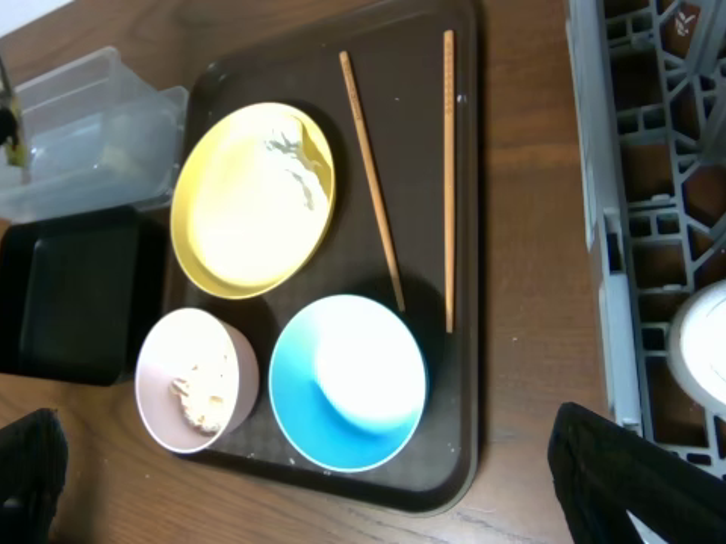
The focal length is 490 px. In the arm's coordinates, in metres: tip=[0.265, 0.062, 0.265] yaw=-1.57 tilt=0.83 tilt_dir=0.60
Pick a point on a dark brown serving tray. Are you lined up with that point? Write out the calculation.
Dark brown serving tray: at (288, 73)
Where the gripper would land if it went straight down: (519, 403)
Gap right in the picture: about -0.176 m
Gap up in the picture: about 0.302 m
Picture right, in the arm's axes = (cos(yaw), sin(yaw)) = (cos(-1.57), sin(-1.57)) = (0.001, -1.000)
Picture up, in the arm's axes = (-sin(yaw), cos(yaw)) = (1.000, 0.001)
Move = gap right * picture right + gap up * picture up = -0.176 * (0.001, -1.000) + 0.302 * (1.000, 0.001) = (0.302, 0.176) m
Goal = tip + move = (0.265, 0.062) + (0.302, 0.176) = (0.567, 0.238) m
Length of the move = sqrt(0.302^2 + 0.176^2) = 0.350 m
Lined up (within 0.02 m)? 0.350 >= 0.02, so no
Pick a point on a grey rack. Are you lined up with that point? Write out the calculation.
Grey rack: at (676, 61)
Where the gripper would land if it went straight down: (519, 403)
Gap right in the picture: about 0.109 m
Gap up in the picture: about 0.201 m
Picture right, in the arm's axes = (cos(yaw), sin(yaw)) = (cos(-1.57), sin(-1.57)) = (0.001, -1.000)
Picture up, in the arm's axes = (-sin(yaw), cos(yaw)) = (1.000, 0.001)
Move = gap right * picture right + gap up * picture up = 0.109 * (0.001, -1.000) + 0.201 * (1.000, 0.001) = (0.201, -0.109) m
Goal = tip + move = (0.265, 0.062) + (0.201, -0.109) = (0.466, -0.047) m
Length of the move = sqrt(0.201^2 + (-0.109)^2) = 0.229 m
Lined up (within 0.02 m)? 0.229 >= 0.02, so no
